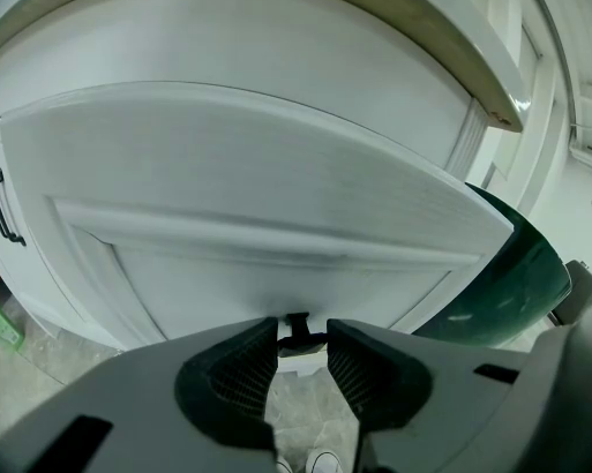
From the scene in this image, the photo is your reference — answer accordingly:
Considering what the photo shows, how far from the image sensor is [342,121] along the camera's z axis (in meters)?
0.048

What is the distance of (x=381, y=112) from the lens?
0.157ft

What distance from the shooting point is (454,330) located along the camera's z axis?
1.721ft

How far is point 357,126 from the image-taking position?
0.164 feet

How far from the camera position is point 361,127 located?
0.051 meters
